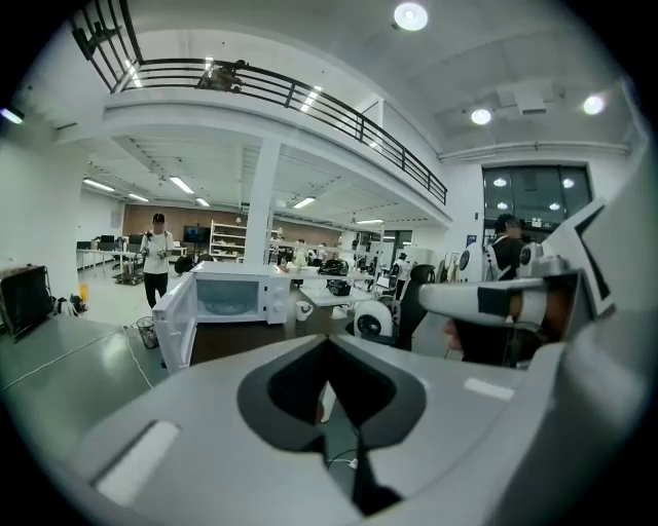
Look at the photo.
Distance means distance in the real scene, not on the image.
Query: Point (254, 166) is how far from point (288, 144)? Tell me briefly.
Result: approx 151 centimetres
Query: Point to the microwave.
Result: (231, 295)
